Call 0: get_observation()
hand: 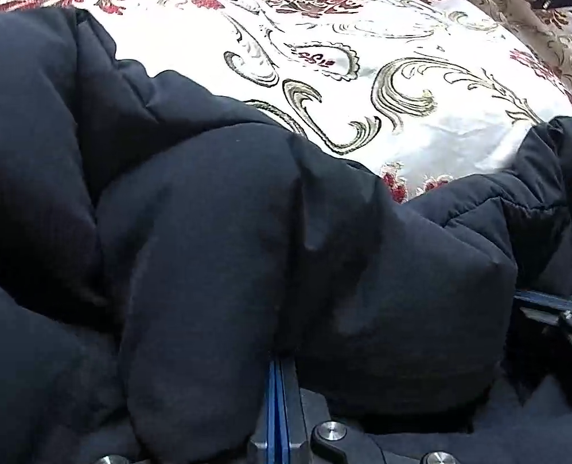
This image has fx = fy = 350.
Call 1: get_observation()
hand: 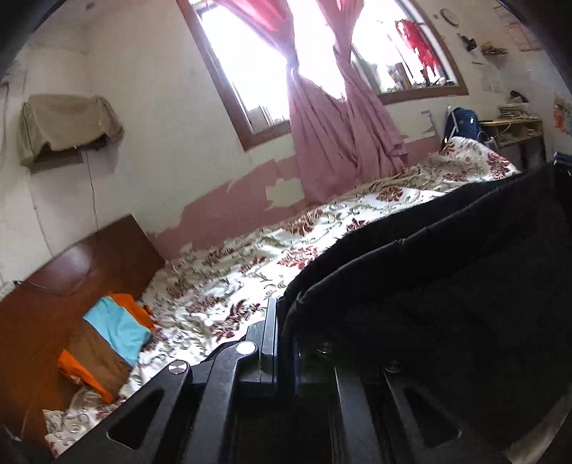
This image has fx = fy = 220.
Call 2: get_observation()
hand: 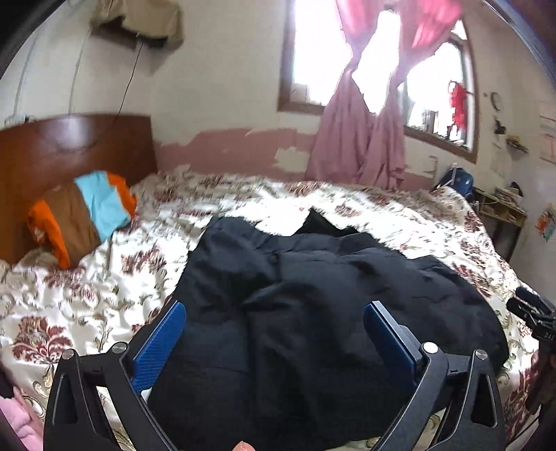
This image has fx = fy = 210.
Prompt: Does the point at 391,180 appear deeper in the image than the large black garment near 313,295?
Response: Yes

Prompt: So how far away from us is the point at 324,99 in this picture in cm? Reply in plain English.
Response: Close to 113.5 cm.

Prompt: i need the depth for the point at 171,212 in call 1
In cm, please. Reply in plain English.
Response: Close to 127.4 cm.

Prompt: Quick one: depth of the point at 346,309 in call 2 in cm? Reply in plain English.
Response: That's 19.2 cm.

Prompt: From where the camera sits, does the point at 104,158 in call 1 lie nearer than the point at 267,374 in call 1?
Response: No

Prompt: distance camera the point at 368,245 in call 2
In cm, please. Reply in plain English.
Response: The point at 368,245 in call 2 sits about 29.0 cm away.

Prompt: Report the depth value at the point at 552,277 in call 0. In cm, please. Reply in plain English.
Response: Close to 13.5 cm.

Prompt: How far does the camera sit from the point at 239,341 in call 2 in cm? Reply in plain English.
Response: The camera is 17.5 cm from the point at 239,341 in call 2.

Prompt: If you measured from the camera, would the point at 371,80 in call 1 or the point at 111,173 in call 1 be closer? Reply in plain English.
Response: The point at 371,80 in call 1, I think.

